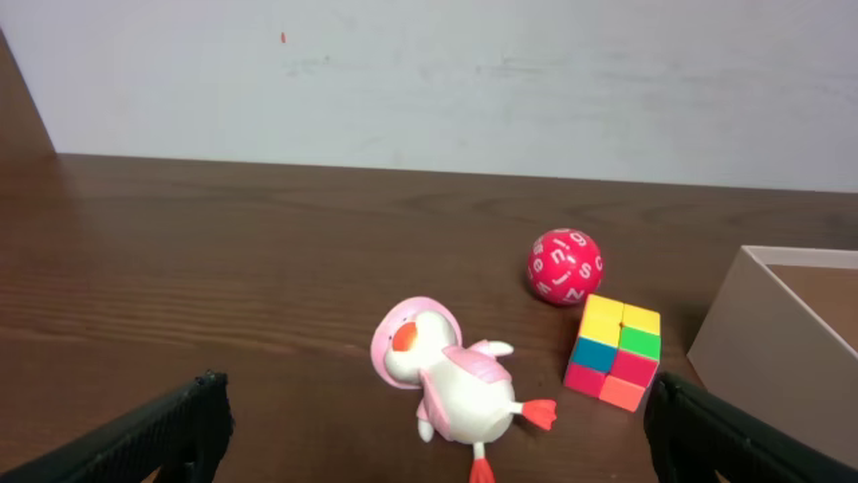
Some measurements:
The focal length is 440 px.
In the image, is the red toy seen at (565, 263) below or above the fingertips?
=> above
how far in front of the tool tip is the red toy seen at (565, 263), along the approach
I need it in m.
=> 0.232m
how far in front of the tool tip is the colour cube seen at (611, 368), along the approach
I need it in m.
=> 0.144m
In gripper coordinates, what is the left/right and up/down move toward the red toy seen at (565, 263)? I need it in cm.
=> right by 10.5cm, down by 9.4cm
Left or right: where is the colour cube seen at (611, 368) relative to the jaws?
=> right
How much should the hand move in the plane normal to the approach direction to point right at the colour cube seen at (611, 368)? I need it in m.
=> right by 0.115m, down by 0.122m
